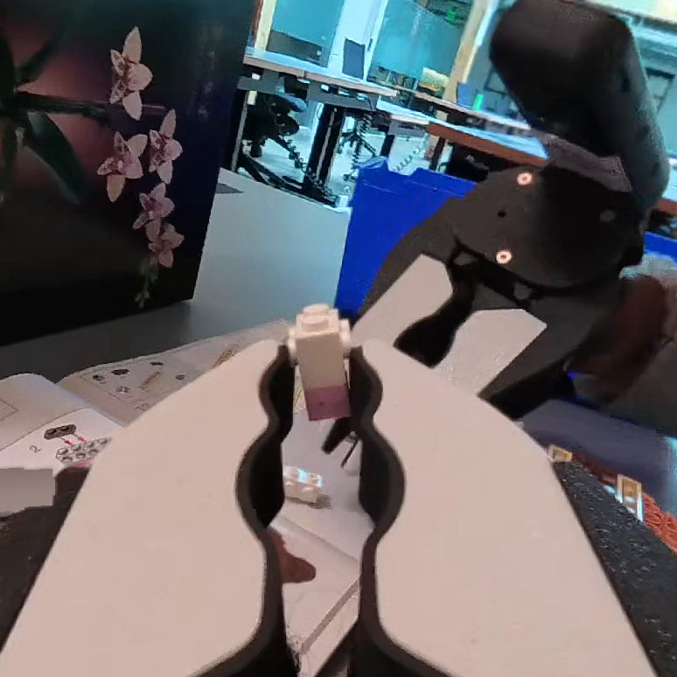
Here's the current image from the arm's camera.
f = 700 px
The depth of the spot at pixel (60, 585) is 7.5 cm.
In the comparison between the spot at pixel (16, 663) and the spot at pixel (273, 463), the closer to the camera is the spot at pixel (16, 663).
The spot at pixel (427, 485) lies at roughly 9.0 cm from the camera.
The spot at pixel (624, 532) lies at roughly 8.3 cm from the camera.
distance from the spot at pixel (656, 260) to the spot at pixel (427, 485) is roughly 29.9 cm
